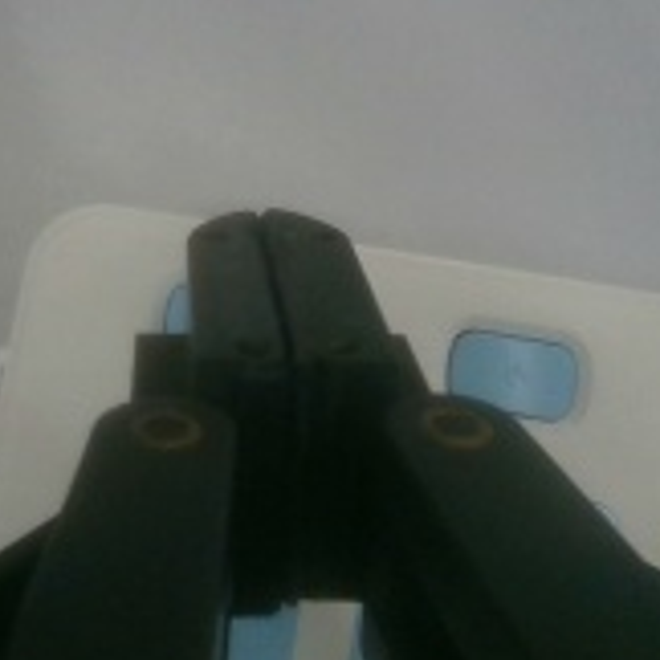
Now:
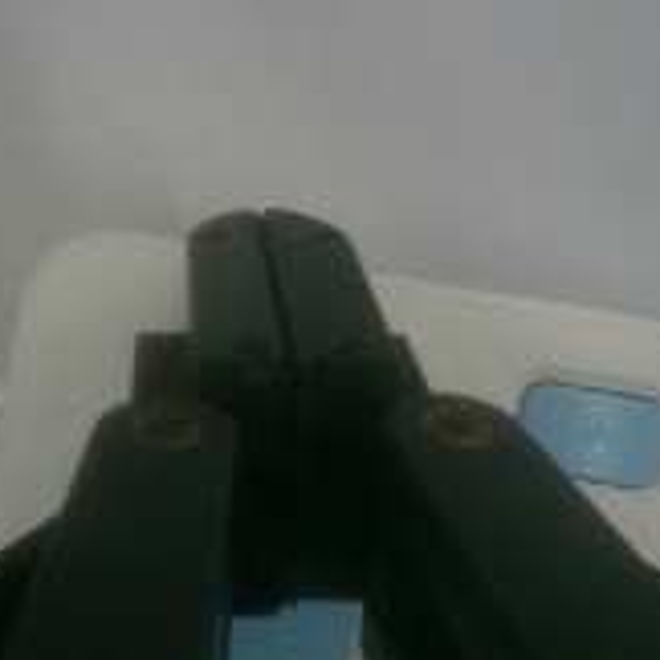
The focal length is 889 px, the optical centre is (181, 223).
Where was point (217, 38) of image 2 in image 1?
[199, 41]
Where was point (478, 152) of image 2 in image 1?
[428, 143]
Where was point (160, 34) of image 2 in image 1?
[149, 37]
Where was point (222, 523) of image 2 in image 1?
on the gripper
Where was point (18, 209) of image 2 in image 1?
[21, 190]
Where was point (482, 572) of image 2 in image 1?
on the gripper
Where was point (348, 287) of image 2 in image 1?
on the gripper
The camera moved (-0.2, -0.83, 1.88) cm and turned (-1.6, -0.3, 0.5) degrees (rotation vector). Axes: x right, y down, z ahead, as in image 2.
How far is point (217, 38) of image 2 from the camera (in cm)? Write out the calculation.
Same point in image 1: (199, 41)
Lens distortion: small
Corrected for the turn = (199, 41) rotated by (1.6, 0.3, -0.5) degrees = (202, 15)
Shift in y = 15 - 38 = -23 px
Pixels from centre = 15 - 223 = -208 px
Depth = (focal length × move down - pixels from centre × move ahead) / shift = (889 × (-0.83) - (-208) × 1.88) / (-23) = (-737.87 - (-391.04)) / (-23) = -346.83 / (-23) = 15.1 cm
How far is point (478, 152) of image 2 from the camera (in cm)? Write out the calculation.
Same point in image 1: (428, 143)
Lens distortion: small
Corrected for the turn = (428, 143) rotated by (1.6, 0.3, -0.5) degrees = (433, 116)
Shift in x = 433 - 478 = -45 px
Pixels from centre = 433 - 181 = 252 px
Depth = (focal length × move right - pixels from centre × move ahead) / shift = (889 × (-0.2) - 252 × 1.88) / (-45) = (-177.8 - 473.76) / (-45) = -651.56 / (-45) = 14.5 cm
